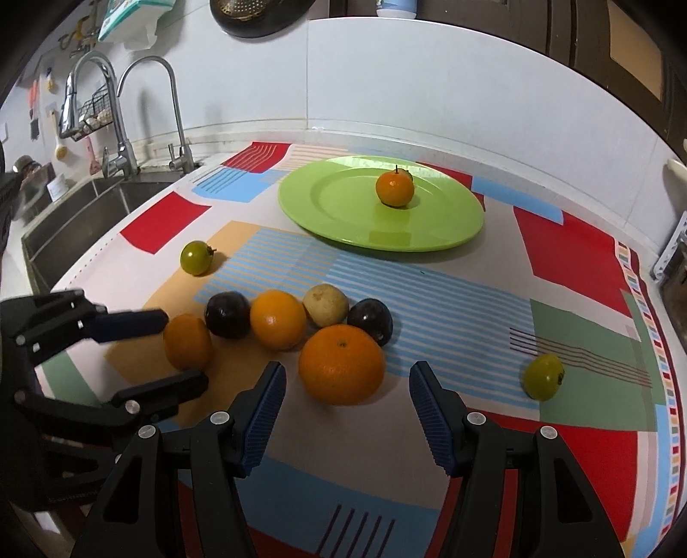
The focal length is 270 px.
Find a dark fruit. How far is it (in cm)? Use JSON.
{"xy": [370, 314], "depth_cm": 14.1}
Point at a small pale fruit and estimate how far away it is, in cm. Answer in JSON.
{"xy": [325, 303], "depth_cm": 14.7}
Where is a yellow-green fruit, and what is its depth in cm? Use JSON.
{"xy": [542, 378], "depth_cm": 11.9}
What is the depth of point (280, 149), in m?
0.383
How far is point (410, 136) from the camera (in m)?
0.337
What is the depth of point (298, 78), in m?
0.315
